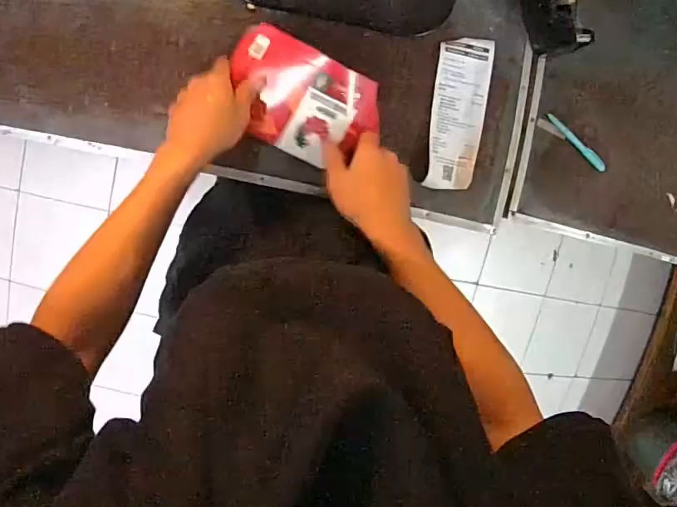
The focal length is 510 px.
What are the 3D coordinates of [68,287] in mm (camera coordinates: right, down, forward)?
(-222, 32, 380)

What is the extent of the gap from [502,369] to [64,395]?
14.93 inches

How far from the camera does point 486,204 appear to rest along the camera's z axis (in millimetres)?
718

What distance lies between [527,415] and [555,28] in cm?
55.1

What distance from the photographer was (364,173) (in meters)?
0.542

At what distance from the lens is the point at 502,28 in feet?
2.187

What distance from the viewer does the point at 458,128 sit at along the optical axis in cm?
68.8

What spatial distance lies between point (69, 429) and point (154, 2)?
0.544 metres

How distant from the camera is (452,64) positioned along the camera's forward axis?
26.10 inches

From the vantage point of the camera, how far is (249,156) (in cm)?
64.9

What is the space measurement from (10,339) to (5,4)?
498 millimetres

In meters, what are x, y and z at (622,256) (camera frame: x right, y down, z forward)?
(1.064, 0.035, 1.684)

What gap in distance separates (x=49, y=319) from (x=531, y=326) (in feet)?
5.288

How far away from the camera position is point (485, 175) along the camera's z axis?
28.05 inches

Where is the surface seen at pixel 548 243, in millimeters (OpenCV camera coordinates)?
(732, -18, 1663)

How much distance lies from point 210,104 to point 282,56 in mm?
115

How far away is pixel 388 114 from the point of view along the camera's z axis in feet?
2.195

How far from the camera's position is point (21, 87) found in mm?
560
